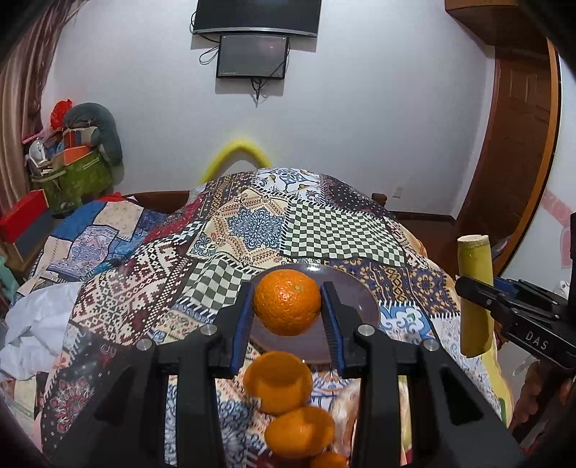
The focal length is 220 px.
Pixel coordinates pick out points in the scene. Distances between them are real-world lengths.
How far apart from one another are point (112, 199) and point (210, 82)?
873mm

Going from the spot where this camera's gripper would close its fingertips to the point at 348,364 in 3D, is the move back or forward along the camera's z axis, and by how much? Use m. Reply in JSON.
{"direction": "back", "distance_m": 0.065}

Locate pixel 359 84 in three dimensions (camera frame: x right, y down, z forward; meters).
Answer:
(0.464, -0.960, 1.157)

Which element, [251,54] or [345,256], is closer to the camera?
[345,256]

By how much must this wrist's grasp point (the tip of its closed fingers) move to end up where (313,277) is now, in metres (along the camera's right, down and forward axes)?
(0.040, 0.038, 0.217)

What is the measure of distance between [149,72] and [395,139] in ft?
5.798

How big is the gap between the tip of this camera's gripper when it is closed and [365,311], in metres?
0.200

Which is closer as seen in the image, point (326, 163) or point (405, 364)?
point (405, 364)

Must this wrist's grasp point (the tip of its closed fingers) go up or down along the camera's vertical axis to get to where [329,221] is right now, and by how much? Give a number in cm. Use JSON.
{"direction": "up", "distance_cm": 5.9}

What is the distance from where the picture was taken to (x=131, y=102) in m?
0.983

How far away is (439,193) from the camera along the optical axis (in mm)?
1745

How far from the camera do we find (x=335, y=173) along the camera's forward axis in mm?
1522

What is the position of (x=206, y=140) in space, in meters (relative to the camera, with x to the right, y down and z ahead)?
(-0.522, -0.579, 1.255)

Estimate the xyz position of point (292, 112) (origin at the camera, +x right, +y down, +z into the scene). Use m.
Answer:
(0.026, -0.746, 1.237)

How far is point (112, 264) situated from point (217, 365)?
72.0cm

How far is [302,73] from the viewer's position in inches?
42.98

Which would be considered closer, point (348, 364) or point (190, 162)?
point (348, 364)

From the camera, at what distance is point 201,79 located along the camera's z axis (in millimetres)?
1022

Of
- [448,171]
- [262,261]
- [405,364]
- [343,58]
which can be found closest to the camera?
[405,364]

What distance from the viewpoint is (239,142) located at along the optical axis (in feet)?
4.266

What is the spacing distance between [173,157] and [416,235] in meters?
1.970

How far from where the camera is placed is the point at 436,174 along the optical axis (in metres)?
1.611

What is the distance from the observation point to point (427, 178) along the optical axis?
5.354 feet

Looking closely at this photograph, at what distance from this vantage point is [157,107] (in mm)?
1059

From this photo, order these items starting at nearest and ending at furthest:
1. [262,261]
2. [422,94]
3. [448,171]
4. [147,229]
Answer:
[262,261] → [147,229] → [422,94] → [448,171]

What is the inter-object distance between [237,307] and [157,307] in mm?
227

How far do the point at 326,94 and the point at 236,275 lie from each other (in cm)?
130.3
